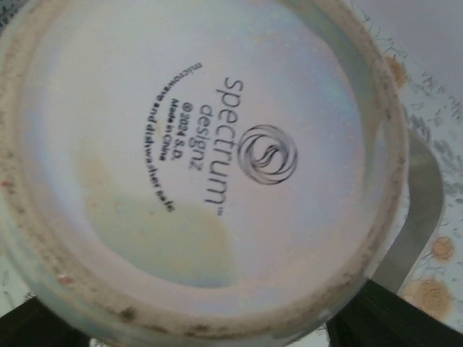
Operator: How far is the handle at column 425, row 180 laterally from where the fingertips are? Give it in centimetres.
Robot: Right 7.2 centimetres.
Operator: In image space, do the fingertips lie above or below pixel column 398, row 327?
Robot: Above.
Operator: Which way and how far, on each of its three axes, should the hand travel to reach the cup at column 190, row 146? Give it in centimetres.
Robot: Left 0.5 centimetres, then up 5.1 centimetres, then back 1.4 centimetres.
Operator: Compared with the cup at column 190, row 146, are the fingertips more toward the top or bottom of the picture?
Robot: Bottom.
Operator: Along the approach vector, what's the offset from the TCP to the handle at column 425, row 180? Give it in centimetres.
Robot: 2.6 centimetres.
